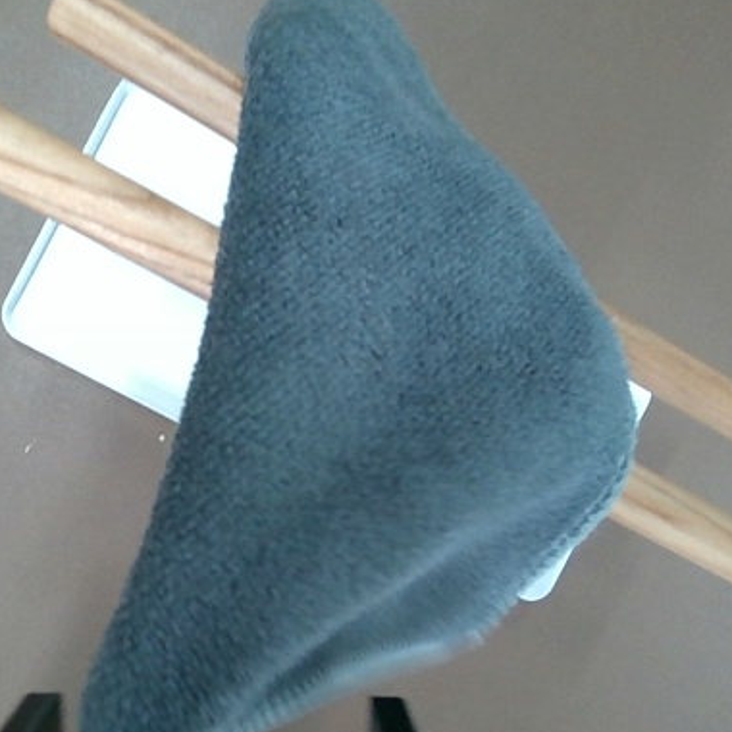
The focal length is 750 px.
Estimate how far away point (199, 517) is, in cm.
12.2
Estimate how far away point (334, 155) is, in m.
0.138
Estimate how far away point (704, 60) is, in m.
0.299
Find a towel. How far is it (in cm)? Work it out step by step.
Position in the image: (405, 432)
Edge pixels: (183, 411), (602, 516)
Span in pixels = sqrt((602 - 183)^2 + (516 - 411)^2) = 432 px
Real span ≈ 8.3 cm
Distance = focal length * real span / span in pixels = 750 * 8.3 / 432 = 14.4 cm
